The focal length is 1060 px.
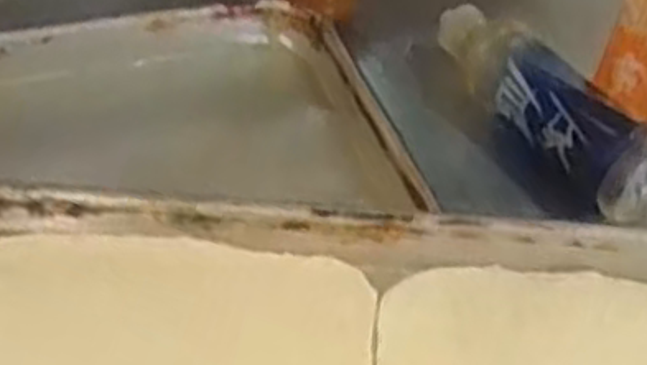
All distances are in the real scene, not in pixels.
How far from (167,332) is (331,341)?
7.0cm

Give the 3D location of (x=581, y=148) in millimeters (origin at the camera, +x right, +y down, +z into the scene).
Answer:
(180, -24, 740)

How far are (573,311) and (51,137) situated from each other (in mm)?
314

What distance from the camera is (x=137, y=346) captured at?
0.444 metres

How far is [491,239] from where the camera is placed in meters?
0.471

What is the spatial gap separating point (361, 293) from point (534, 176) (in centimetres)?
34.9

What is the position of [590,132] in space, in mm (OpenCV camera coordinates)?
(186, -35, 739)

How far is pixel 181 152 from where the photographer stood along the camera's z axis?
61.9cm

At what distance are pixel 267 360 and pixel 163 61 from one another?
0.246m

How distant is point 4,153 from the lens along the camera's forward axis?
59.9 cm

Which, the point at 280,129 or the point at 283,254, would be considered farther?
the point at 280,129

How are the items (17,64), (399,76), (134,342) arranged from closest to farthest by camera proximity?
(134,342) → (17,64) → (399,76)

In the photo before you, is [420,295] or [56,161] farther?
[56,161]

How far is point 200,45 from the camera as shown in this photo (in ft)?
2.065

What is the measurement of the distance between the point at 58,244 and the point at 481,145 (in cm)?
41.5

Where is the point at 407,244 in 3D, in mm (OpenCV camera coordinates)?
(37, 27, 471)

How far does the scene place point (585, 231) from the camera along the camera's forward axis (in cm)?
47.0

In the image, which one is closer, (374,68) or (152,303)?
(152,303)

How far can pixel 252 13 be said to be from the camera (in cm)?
63.5

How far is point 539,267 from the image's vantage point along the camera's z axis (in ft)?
1.549

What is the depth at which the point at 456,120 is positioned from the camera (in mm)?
819

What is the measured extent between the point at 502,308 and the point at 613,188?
28.8 cm

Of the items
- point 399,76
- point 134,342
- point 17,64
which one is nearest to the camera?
point 134,342
